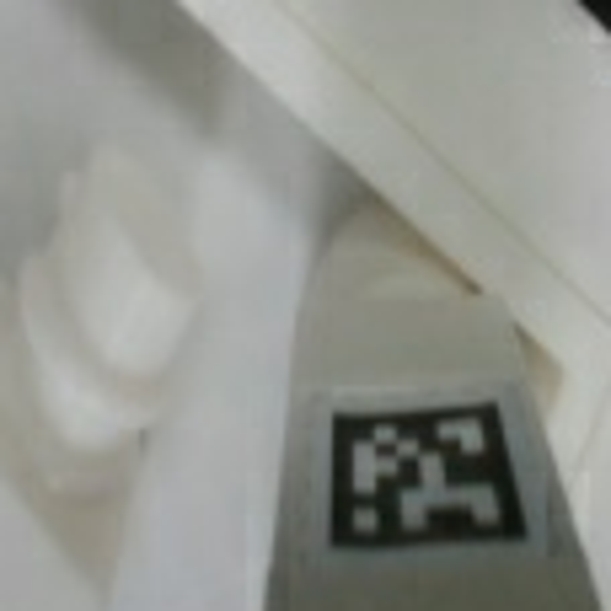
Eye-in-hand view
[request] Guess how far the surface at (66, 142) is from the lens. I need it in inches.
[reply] 5.8
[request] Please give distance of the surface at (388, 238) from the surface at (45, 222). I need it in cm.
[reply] 6.0
